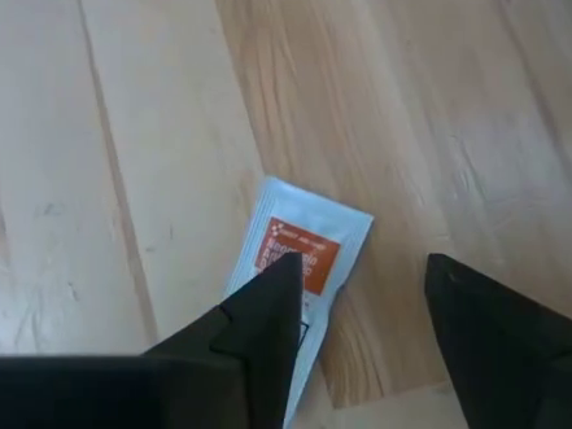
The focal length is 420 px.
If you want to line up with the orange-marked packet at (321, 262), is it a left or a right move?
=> Left
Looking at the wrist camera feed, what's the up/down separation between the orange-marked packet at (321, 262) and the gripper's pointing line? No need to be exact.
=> 1 millimeter up
